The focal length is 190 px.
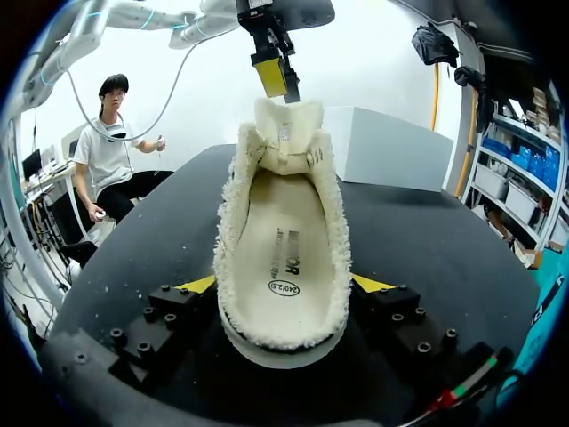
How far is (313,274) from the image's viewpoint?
0.346ft

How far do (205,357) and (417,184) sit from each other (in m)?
0.457

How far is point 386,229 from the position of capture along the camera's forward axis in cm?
20.4

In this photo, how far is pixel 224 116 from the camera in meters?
1.156

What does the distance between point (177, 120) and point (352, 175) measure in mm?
1380

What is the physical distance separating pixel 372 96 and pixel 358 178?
1.205 m

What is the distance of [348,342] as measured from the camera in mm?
91

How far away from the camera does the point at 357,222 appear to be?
214 millimetres

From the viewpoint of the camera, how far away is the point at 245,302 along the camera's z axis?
7.9cm

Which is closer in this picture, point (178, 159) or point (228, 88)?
point (228, 88)

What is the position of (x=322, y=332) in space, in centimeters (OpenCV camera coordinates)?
(1.5, 4.8, 6.3)

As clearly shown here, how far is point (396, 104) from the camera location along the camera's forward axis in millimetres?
1075

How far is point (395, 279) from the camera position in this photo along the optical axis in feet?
0.442

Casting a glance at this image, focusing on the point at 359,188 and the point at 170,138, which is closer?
the point at 359,188

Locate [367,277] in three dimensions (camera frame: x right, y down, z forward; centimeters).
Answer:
(6.9, 5.5, 14.0)

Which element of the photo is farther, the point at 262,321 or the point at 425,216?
the point at 425,216

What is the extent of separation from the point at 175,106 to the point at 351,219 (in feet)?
4.828

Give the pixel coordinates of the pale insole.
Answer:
(283, 241)
